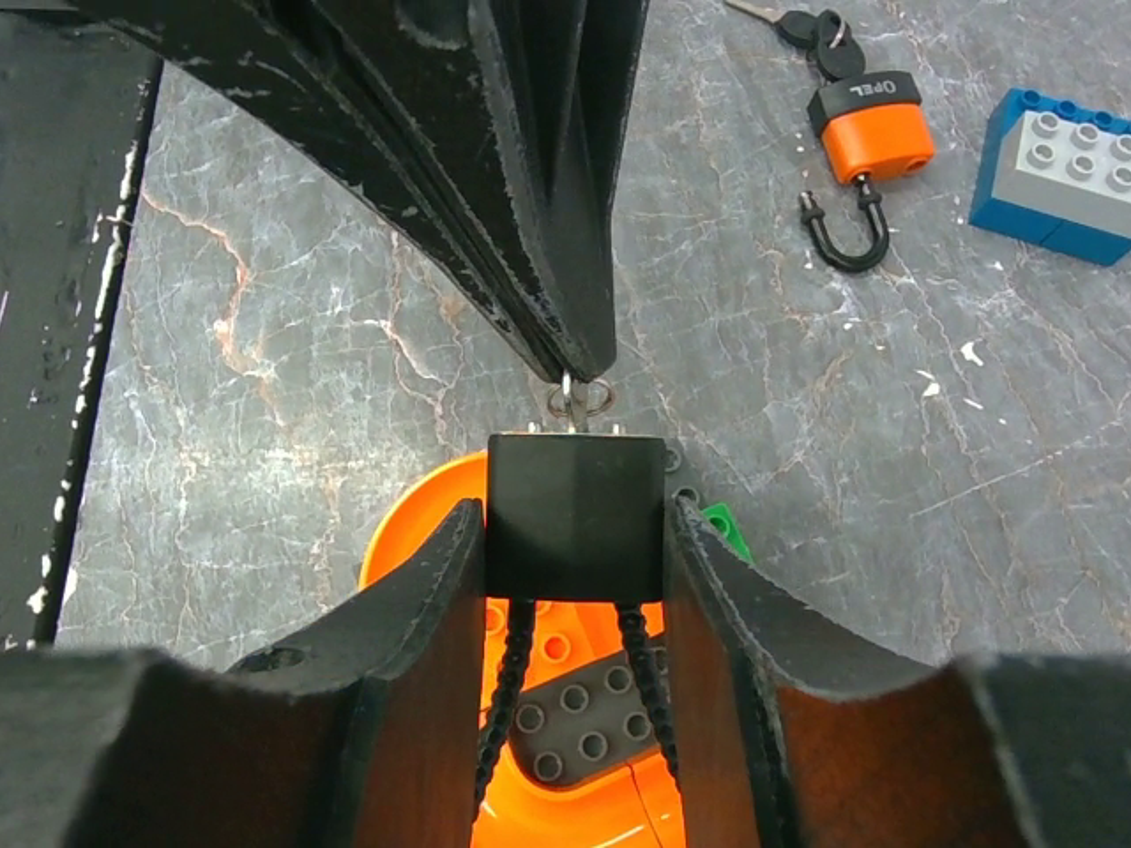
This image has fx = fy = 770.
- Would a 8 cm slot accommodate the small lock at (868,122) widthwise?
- Yes.
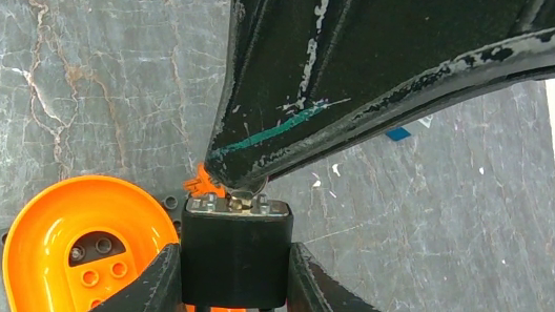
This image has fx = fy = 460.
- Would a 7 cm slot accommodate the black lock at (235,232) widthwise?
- Yes.
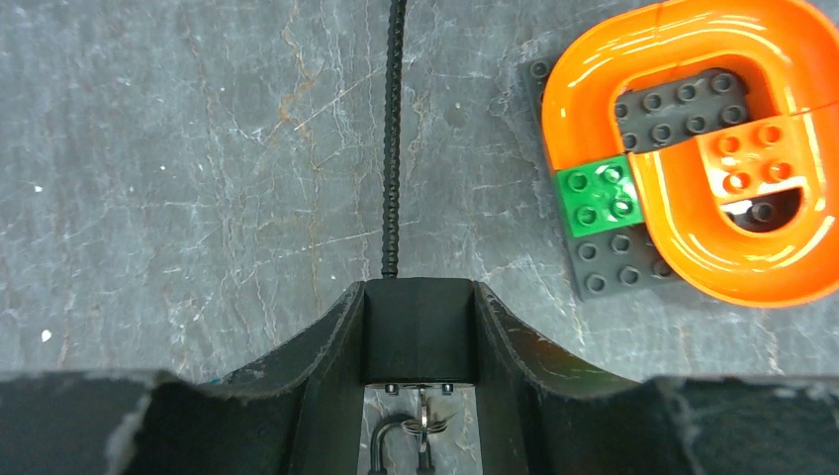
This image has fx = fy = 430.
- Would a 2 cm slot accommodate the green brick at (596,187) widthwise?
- No.
